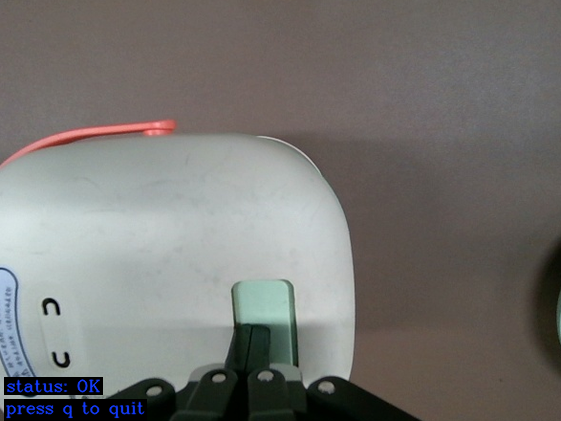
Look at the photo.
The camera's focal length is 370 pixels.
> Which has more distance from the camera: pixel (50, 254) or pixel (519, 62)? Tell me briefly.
Looks like pixel (519, 62).
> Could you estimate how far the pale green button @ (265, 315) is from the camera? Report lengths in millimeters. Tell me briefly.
153 millimetres or so.
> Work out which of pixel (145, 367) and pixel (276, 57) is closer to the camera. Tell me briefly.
Pixel (145, 367).
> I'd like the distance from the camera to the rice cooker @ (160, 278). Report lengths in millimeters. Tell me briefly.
Roughly 151 millimetres from the viewpoint.
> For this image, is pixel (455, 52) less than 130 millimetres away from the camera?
No
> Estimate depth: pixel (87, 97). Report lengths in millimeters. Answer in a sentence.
The camera is 322 millimetres from pixel (87, 97).
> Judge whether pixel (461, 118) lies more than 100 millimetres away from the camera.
Yes
